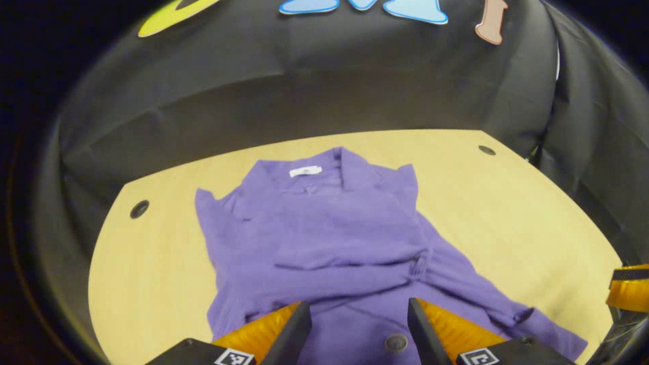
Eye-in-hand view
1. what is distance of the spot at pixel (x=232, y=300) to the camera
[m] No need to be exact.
Approximately 0.17 metres
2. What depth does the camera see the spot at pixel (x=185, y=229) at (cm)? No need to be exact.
Approximately 29 centimetres
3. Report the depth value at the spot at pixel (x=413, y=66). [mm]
Approximately 433 millimetres
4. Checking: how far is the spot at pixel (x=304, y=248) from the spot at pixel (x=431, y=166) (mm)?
Approximately 325 millimetres
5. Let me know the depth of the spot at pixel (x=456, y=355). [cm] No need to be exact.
Approximately 5 centimetres
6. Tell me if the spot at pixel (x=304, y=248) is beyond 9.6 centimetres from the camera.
Yes
